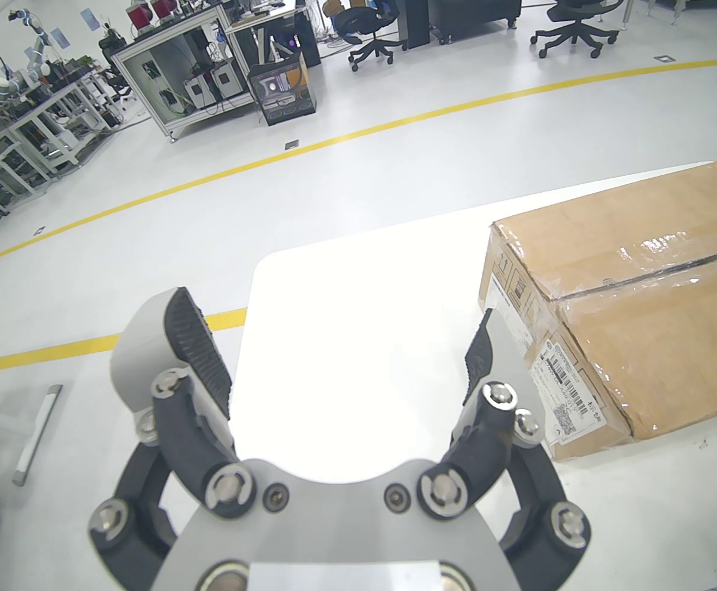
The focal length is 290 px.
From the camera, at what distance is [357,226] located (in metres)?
1.549

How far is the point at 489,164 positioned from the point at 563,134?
0.515 metres

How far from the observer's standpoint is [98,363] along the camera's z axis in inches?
52.07

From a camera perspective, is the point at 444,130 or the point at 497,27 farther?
the point at 497,27

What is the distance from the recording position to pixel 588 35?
205.0 centimetres

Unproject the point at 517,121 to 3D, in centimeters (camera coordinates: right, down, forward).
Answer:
(102.7, -112.6, 184.8)

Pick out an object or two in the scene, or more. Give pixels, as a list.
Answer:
- brown cardboard box (631, 288)

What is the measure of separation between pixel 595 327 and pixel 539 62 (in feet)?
10.106

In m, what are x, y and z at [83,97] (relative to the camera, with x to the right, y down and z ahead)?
(-3.522, -2.555, 3.165)

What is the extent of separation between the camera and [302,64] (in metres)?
2.266

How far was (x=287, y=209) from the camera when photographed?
175.2 centimetres

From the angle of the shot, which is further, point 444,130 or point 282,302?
point 444,130

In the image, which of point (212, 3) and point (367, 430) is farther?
point (212, 3)

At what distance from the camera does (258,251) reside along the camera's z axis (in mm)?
1577

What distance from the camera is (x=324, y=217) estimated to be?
1647mm

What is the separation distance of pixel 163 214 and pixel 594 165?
2.740 m

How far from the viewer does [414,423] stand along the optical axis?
356mm

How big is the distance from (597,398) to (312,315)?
365mm
